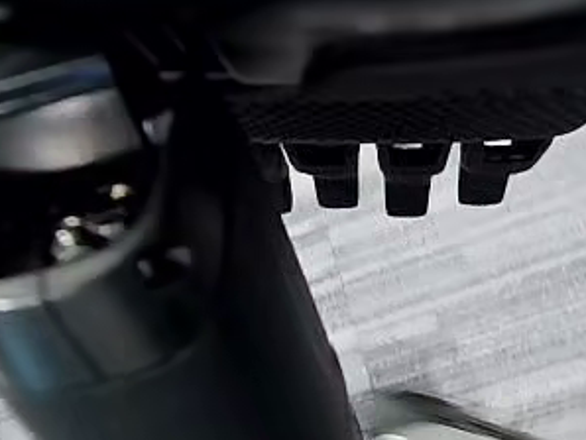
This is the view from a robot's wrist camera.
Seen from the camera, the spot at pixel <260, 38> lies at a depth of 0.06 metres.
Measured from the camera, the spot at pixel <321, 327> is 0.07 metres away.
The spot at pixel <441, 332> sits 0.64 metres from the camera.
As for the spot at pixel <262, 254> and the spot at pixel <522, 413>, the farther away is the spot at pixel <522, 413>.
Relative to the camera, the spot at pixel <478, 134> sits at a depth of 0.08 metres.
